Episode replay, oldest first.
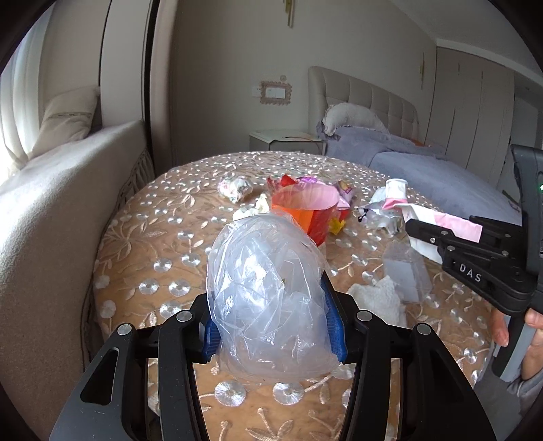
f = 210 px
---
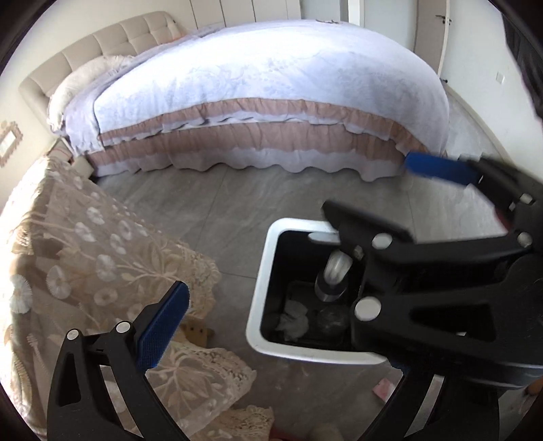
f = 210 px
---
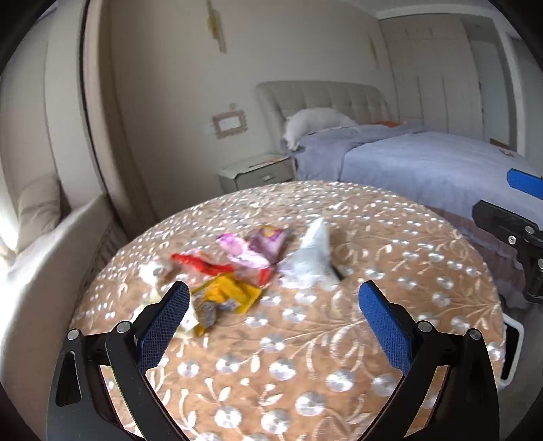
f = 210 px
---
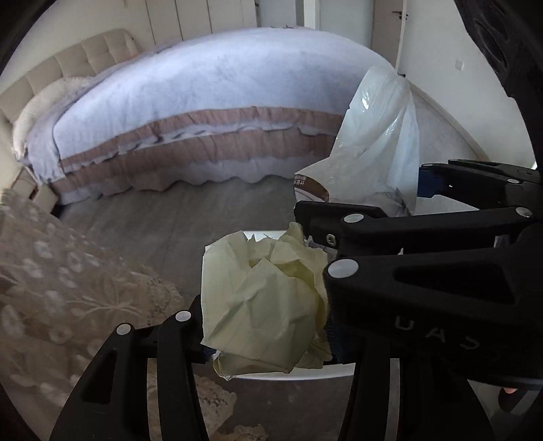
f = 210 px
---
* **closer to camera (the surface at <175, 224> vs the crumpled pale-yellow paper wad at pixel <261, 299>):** the crumpled pale-yellow paper wad at pixel <261, 299>
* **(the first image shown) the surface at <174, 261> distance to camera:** 0.23 meters
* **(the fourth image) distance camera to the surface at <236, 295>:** 0.07 meters
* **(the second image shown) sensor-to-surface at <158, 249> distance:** 0.23 meters
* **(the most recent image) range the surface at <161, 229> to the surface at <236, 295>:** 0.72 meters
